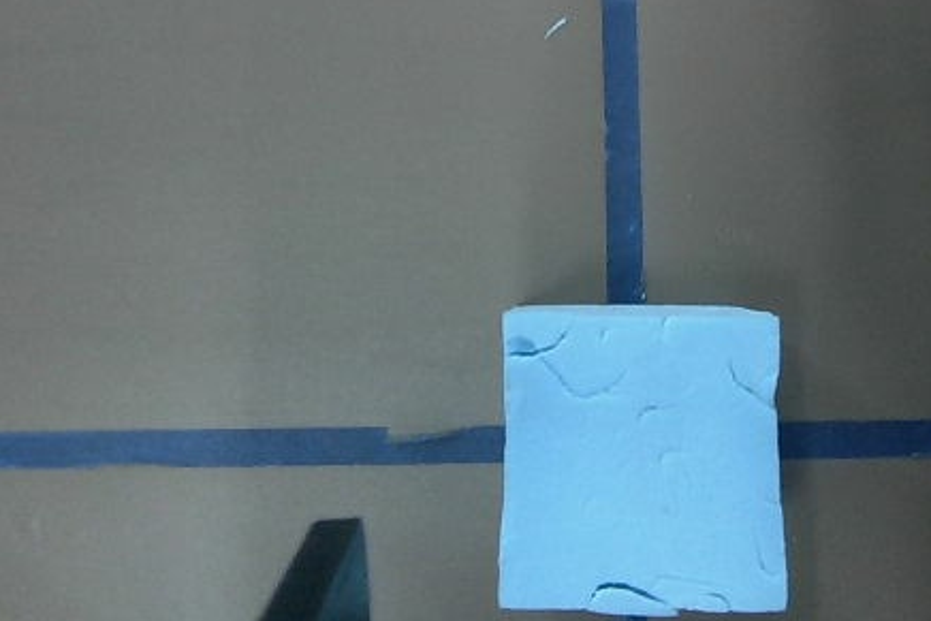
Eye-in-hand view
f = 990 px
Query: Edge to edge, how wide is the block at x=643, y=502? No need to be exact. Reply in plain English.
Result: In reality, the block at x=643, y=502 is 6 cm wide.
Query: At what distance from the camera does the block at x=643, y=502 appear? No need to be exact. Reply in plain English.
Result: Seen from the camera, the block at x=643, y=502 lies at a depth of 21 cm.
